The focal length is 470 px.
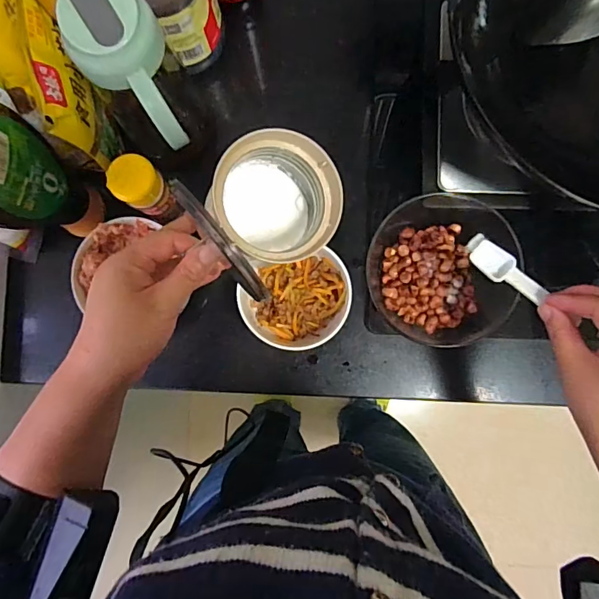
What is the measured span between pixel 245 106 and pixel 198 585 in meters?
0.551

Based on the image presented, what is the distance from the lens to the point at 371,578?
7.86 inches

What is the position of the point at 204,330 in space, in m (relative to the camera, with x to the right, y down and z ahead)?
(-0.139, 0.046, 0.691)

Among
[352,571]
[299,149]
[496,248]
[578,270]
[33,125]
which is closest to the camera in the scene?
[352,571]

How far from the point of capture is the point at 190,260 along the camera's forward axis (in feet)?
0.997

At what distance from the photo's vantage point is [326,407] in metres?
1.238

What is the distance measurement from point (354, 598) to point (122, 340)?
0.186 m

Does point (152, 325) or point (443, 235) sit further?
point (443, 235)

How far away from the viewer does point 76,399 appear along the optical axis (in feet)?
0.908

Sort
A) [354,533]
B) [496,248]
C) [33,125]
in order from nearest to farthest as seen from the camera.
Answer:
1. [354,533]
2. [496,248]
3. [33,125]

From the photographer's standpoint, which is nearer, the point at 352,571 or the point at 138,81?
the point at 352,571

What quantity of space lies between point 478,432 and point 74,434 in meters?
1.198

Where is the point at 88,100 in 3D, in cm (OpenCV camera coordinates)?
(-18.7, -17.7, 41.6)

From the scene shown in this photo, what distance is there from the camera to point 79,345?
28.6 centimetres

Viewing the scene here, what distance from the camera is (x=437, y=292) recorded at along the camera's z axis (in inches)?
17.16

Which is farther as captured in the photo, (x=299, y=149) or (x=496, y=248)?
(x=496, y=248)

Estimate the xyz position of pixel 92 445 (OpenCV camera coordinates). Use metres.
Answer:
(-0.131, 0.092, 0.296)

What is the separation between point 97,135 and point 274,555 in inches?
15.17

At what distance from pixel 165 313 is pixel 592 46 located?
47.8 cm

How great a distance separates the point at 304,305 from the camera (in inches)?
18.45

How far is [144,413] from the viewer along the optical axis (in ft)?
4.172

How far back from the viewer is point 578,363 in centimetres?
29.7

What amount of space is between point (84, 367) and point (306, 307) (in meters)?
0.236
